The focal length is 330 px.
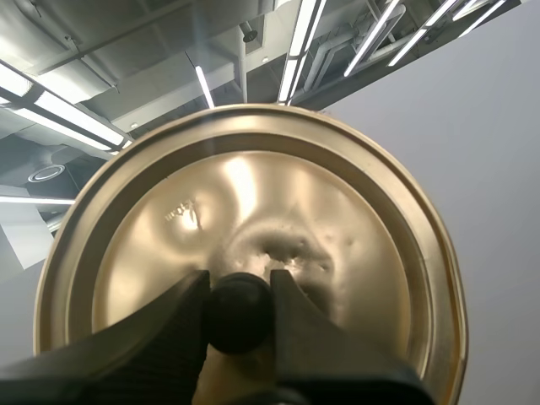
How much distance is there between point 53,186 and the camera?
9.569ft

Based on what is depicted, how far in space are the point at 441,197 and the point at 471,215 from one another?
0.049 m

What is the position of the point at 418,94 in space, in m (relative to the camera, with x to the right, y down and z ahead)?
(0.205, -0.155, 0.471)

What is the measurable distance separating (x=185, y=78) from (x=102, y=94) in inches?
26.86

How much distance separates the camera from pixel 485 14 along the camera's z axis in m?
3.470

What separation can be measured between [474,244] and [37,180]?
3.302 m

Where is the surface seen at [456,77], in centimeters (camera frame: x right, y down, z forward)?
(26.6, -18.3, 47.8)

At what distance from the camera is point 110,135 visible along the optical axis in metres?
2.484

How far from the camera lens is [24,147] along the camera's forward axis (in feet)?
8.462

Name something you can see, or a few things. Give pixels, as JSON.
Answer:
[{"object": "lid", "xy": [253, 194]}]

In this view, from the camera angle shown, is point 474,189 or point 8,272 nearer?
point 474,189

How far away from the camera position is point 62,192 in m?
2.979

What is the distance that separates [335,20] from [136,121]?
2.110m

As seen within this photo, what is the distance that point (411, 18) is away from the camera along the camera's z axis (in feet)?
11.011

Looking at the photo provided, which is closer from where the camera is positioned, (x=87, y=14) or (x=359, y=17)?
(x=87, y=14)

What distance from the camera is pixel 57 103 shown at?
1714 millimetres

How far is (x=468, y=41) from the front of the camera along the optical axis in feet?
1.588

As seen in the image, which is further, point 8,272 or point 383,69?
point 383,69
